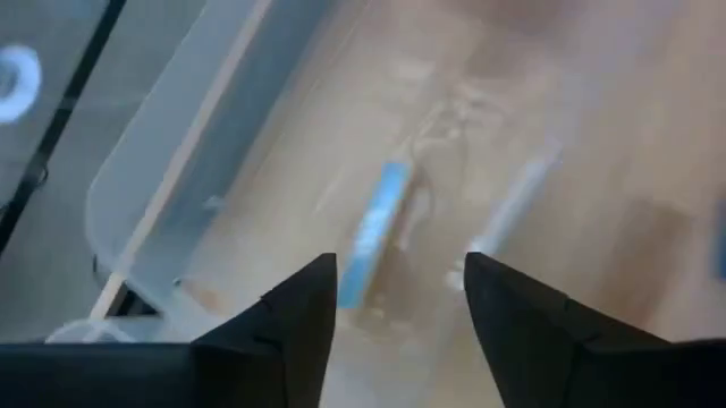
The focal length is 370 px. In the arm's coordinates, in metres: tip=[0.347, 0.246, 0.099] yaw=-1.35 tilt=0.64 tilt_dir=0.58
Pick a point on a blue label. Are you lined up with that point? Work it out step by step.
Blue label: at (377, 231)
Spot straight below the gripper: (428, 283)
Error right in the image ~ -0.026 m
Error up in the image ~ 0.026 m
Image right, in the arm's axes = (cos(yaw), sin(yaw)) = (cos(-1.35), sin(-1.35)) = (0.219, -0.976)
Image up, in the arm's axes = (-sin(yaw), cos(yaw)) = (0.976, 0.219)
Move = error right * image right + error up * image up = -0.026 * (0.219, -0.976) + 0.026 * (0.976, 0.219) = (0.020, 0.031) m
Target = tip + move = (0.347, 0.246) + (0.020, 0.031) = (0.367, 0.277) m
Distance to move = sqrt(0.020**2 + 0.031**2) = 0.037 m
Lined up (within 0.02 m)? 0.037 >= 0.02, so no
